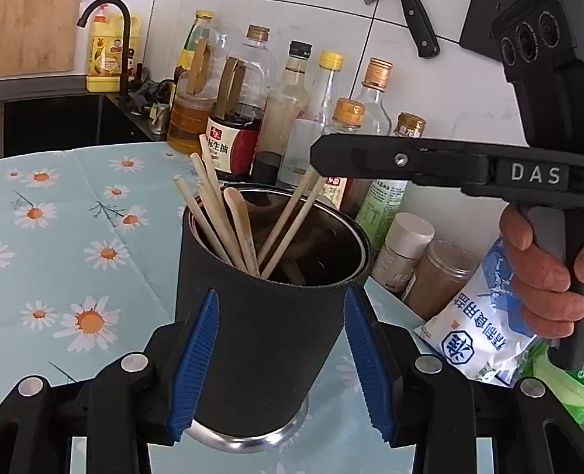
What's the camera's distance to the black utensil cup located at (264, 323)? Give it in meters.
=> 0.167 m
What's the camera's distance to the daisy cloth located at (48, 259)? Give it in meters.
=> 0.330 m
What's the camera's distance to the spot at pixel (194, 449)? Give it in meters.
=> 0.224 m
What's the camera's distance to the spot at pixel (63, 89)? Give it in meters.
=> 0.806 m
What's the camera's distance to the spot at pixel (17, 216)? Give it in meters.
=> 0.364 m
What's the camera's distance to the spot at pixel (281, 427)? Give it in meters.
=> 0.248 m
